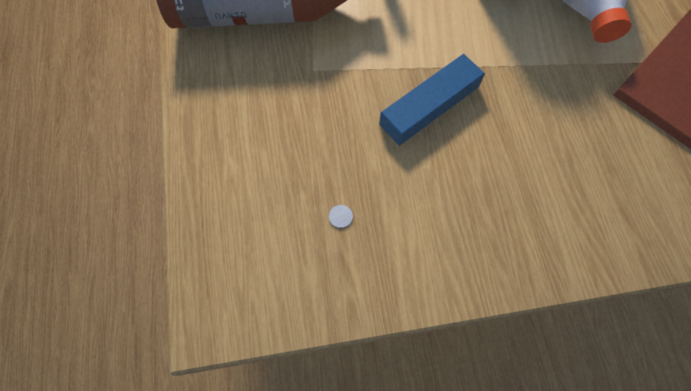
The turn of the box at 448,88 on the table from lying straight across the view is 39 deg.
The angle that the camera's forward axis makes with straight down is 21 deg.
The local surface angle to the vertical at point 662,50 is 89 deg.
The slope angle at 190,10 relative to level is 77 deg.
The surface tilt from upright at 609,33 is 0 deg.
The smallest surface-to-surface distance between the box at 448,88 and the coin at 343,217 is 7cm.
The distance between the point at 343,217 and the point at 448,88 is 15cm.
